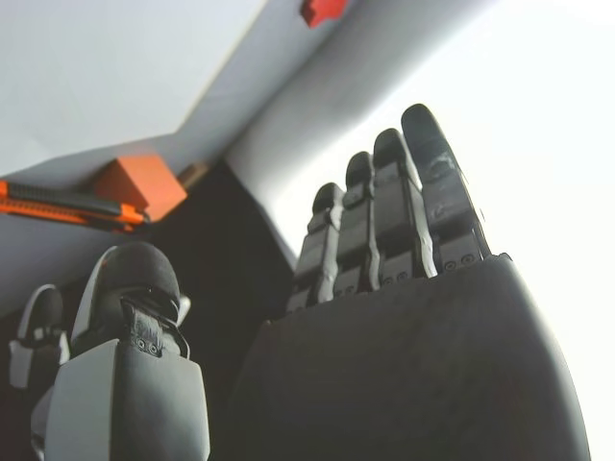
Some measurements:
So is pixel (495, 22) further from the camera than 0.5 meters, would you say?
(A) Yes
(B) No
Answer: B
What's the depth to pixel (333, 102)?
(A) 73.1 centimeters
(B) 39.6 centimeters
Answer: B
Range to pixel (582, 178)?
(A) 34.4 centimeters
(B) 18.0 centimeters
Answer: A
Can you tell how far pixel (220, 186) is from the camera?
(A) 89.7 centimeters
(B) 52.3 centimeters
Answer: B
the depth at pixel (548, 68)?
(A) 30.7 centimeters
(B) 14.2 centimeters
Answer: A
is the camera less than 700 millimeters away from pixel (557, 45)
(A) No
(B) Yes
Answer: B
